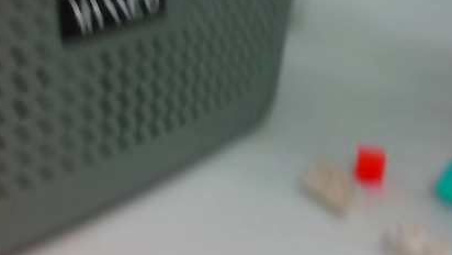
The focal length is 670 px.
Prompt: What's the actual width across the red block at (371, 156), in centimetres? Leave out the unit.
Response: 1.5

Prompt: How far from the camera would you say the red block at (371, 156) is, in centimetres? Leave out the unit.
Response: 38.1

